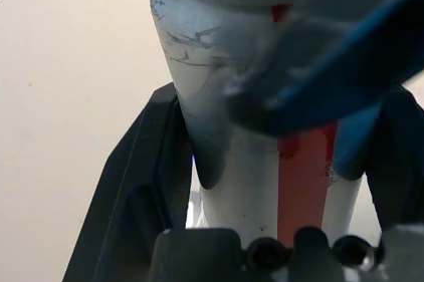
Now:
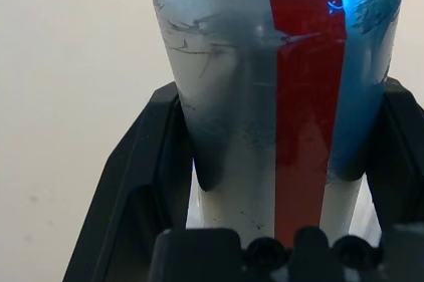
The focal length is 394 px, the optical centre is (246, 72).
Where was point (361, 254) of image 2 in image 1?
on the gripper
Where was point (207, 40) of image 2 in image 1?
moved
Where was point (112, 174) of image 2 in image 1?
on the gripper
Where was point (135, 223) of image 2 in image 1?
on the gripper
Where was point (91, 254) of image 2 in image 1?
on the gripper
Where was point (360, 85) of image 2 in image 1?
on the gripper
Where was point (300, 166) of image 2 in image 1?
on the gripper
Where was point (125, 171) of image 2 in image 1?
on the gripper
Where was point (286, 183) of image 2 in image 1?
on the gripper
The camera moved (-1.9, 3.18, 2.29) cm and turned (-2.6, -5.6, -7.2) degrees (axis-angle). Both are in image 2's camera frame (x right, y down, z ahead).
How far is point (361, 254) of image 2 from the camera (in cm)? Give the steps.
In image 1: it moves with the camera, so can't triangulate
Estimated depth ≈ 6.2 cm
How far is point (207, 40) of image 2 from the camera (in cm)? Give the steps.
In image 1: it moved, so can't triangulate
Estimated depth ≈ 7.3 cm
